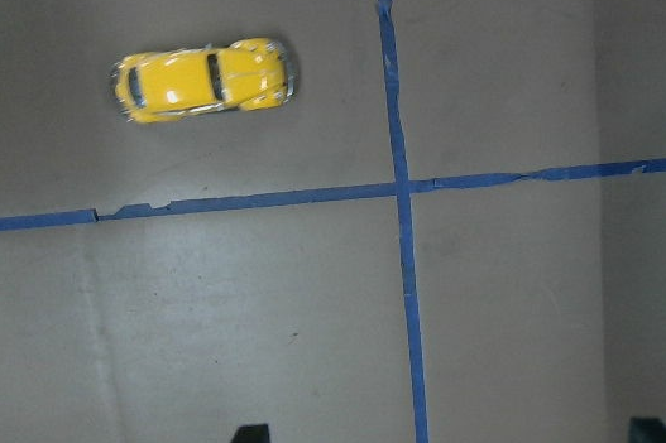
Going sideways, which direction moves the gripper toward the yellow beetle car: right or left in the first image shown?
Left.
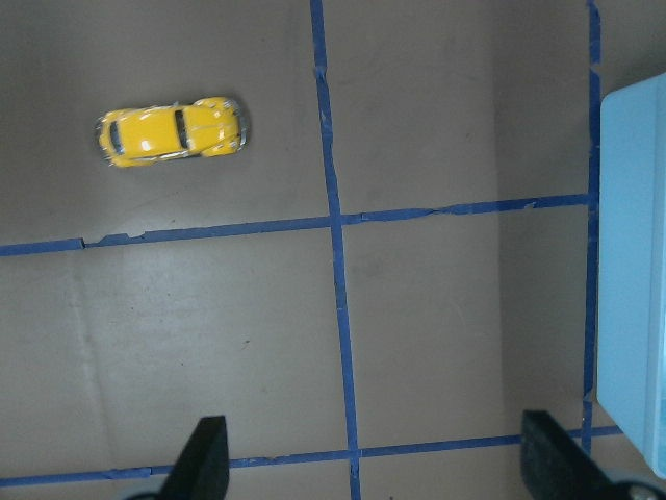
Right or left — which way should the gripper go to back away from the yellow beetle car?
Right.
